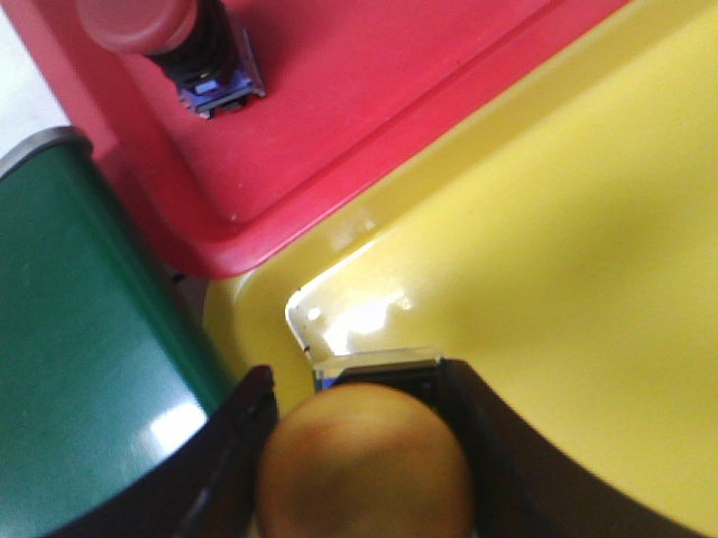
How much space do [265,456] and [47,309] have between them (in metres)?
0.123

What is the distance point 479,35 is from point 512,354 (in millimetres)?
130

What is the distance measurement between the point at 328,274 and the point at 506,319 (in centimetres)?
7.5

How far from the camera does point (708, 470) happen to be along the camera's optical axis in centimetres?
20.6

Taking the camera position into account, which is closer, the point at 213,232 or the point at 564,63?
the point at 564,63

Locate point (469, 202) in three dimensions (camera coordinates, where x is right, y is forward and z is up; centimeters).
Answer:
(4.6, 22.5, 2.2)

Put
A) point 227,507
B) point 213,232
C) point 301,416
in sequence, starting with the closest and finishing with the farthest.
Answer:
point 227,507
point 301,416
point 213,232

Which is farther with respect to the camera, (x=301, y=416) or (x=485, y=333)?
(x=485, y=333)

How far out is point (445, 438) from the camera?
91 mm

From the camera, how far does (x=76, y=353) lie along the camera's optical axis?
0.580 ft

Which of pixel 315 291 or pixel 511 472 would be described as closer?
pixel 511 472

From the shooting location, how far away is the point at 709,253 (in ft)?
0.683

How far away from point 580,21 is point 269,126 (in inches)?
4.98

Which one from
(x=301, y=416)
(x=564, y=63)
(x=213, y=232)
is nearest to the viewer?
(x=301, y=416)

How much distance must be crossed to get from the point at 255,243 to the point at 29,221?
73 mm

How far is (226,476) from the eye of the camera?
0.074 metres

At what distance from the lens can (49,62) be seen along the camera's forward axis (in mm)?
226

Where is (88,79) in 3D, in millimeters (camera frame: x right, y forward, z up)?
(-109, 226, 72)

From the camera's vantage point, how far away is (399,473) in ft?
0.276

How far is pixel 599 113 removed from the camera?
21.7cm

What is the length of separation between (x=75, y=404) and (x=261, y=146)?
123 mm

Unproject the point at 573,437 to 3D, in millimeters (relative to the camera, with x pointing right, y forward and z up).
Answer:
(84, 215, -70)

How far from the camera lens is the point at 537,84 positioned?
0.199 meters
